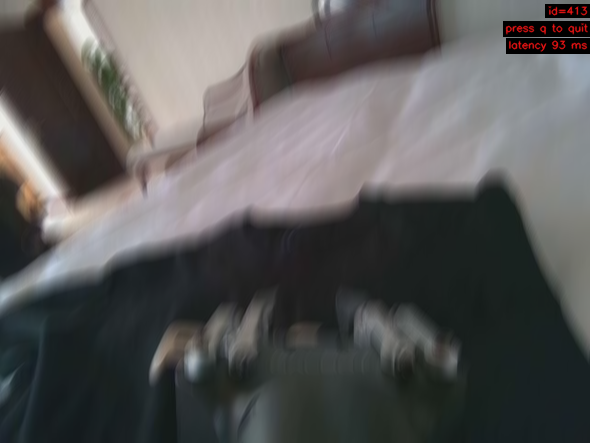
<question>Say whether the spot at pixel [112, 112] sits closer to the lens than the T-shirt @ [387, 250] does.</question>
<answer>no</answer>
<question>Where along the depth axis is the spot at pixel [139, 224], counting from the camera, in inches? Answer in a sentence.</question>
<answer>The spot at pixel [139, 224] lies at roughly 24.8 in from the camera.</answer>
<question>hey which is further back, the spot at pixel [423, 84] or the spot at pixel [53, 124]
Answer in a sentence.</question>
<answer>Measured from the camera, the farther of the spot at pixel [423, 84] and the spot at pixel [53, 124] is the spot at pixel [53, 124].</answer>
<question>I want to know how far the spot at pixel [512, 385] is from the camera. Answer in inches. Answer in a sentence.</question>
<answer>The distance between the lens and the spot at pixel [512, 385] is 7.5 in.</answer>
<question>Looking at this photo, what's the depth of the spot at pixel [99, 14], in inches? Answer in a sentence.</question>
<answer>The spot at pixel [99, 14] sits 148.3 in from the camera.</answer>
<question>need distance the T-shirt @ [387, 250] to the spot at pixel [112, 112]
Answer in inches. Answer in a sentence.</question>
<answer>distance from the T-shirt @ [387, 250] to the spot at pixel [112, 112] is roughly 213.1 in</answer>
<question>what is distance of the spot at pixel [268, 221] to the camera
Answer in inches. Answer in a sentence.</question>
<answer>The estimated depth of the spot at pixel [268, 221] from the camera is 18.3 in.</answer>
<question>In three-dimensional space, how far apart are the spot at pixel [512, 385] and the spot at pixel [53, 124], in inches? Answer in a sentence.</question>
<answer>The 3D distance between the spot at pixel [512, 385] and the spot at pixel [53, 124] comes to 199.0 in.</answer>
